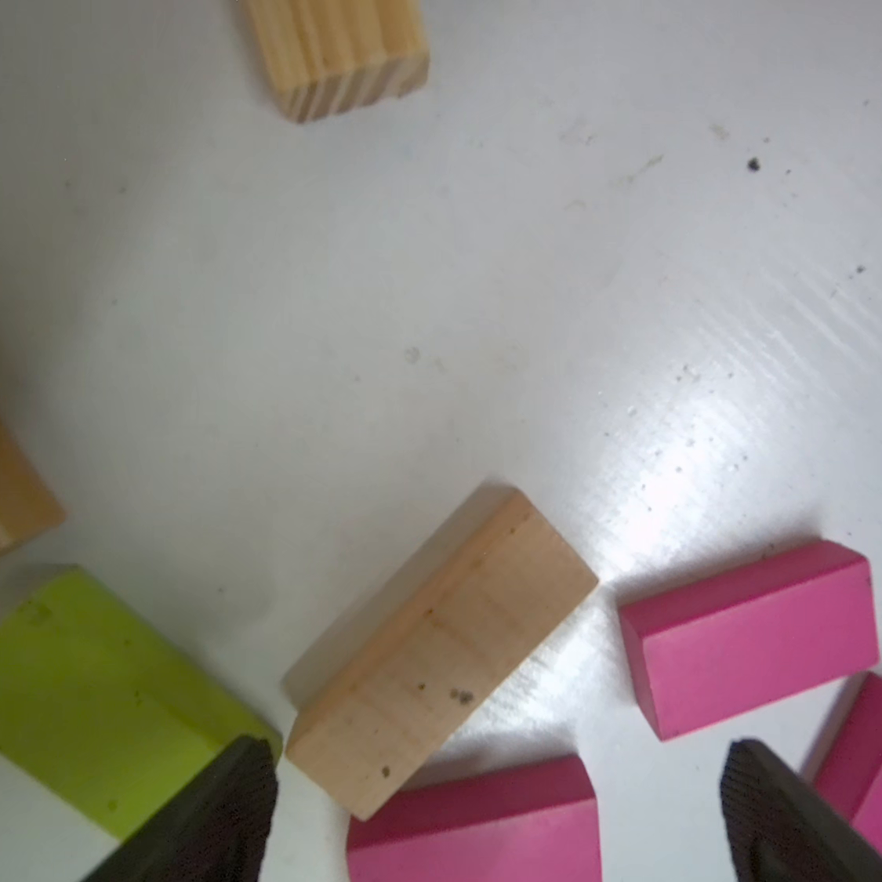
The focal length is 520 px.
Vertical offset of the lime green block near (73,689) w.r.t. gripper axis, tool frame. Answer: 4 millimeters up
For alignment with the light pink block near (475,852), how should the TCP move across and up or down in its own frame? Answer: 6 millimeters to the left, then 40 millimeters down
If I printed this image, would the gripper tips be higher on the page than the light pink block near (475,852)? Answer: yes
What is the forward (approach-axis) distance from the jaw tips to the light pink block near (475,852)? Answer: 7 millimeters
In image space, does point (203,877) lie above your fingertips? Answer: no
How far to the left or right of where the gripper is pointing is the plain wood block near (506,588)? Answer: 1 millimeter to the right
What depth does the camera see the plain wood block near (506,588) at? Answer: 113 millimeters
